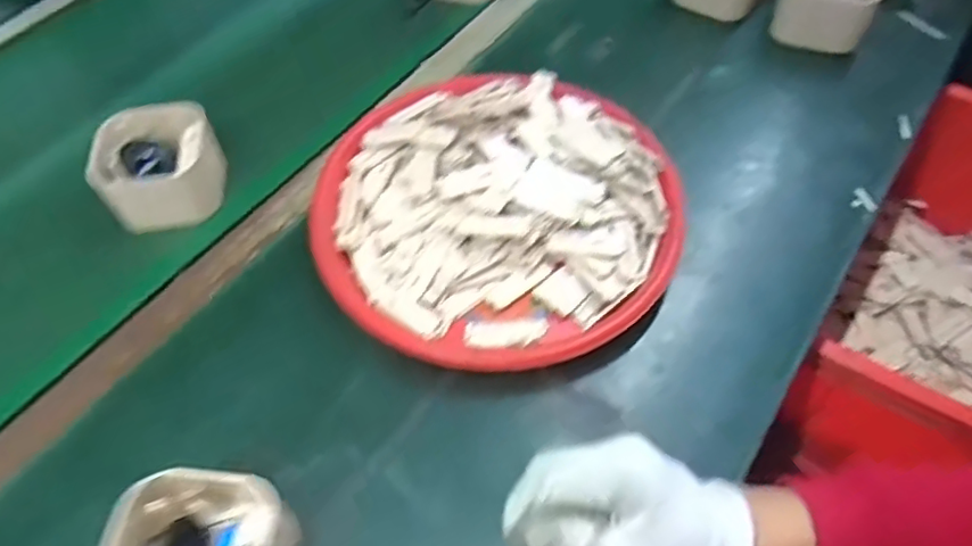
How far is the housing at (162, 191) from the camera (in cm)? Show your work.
Opposite edges: (85, 167), (227, 167)
True span ~ 12.0 cm
Span in pixels = 227 - 85 = 142 px
Focal length ~ 660 px
Depth = focal length * true span / span in pixels = 660 * 12.0 / 142 = 55.8 cm
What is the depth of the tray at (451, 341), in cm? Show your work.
Opposite edges: (307, 222), (686, 222)
True span ~ 30.9 cm
Span in pixels = 686 - 307 = 379 px
Depth = focal length * true span / span in pixels = 660 * 30.9 / 379 = 53.8 cm
